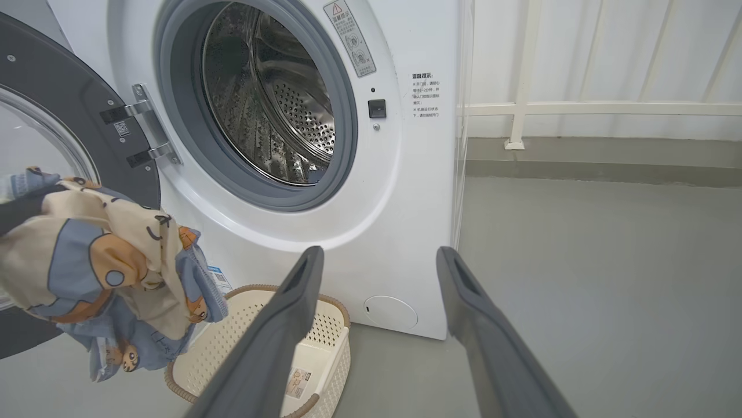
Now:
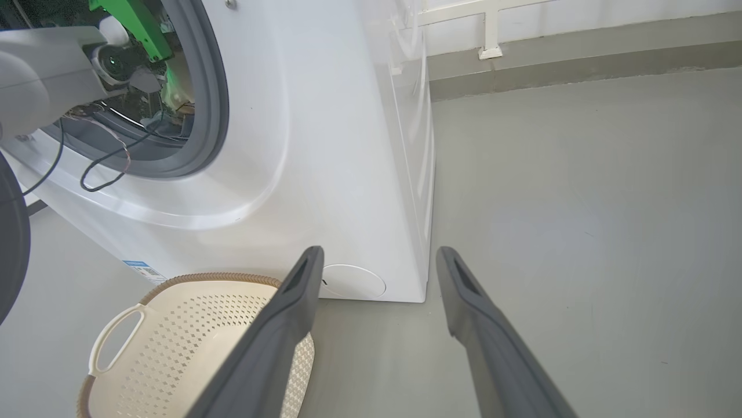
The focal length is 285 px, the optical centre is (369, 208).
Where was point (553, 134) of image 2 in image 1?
[561, 221]
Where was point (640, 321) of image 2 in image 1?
[618, 382]
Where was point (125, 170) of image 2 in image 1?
[245, 199]
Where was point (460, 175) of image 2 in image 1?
[480, 242]
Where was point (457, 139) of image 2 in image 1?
[480, 212]
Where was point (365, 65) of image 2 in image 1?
[449, 175]
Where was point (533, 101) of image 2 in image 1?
[547, 190]
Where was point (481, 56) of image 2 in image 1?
[506, 146]
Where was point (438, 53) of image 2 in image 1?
[473, 136]
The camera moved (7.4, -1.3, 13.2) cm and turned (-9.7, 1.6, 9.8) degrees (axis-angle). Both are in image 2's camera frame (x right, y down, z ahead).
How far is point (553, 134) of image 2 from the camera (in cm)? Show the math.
Match in image 1: (561, 221)
Lens distortion: small
Corrected for the turn = (561, 221) rotated by (9.7, -1.6, -9.8) degrees = (548, 141)
Shift in y = 141 - 134 = 7 px, too small to triangulate
Depth by eye: about 67.4 cm
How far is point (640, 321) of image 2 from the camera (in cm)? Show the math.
Match in image 1: (618, 382)
Lens distortion: too large to triangulate
Depth by eye: about 34.8 cm
